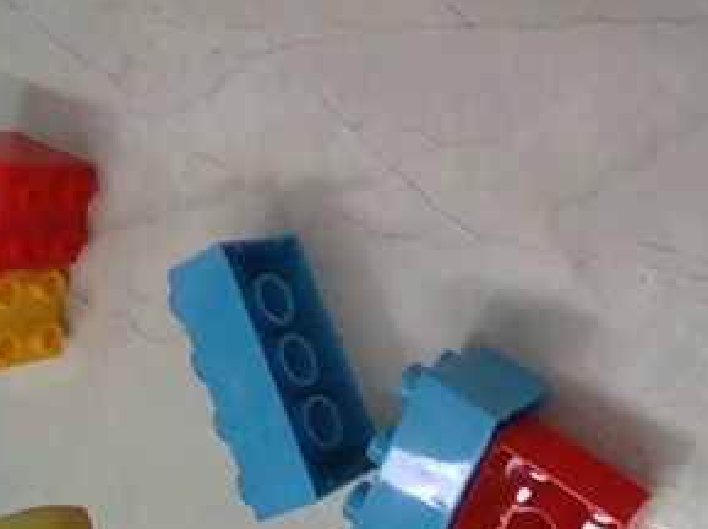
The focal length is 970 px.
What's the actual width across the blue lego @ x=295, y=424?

It measures about 1.4 in.

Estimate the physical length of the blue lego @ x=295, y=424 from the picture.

About 2.4 in.

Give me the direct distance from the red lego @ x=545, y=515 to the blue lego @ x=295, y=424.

About 2.3 in, straight-line.

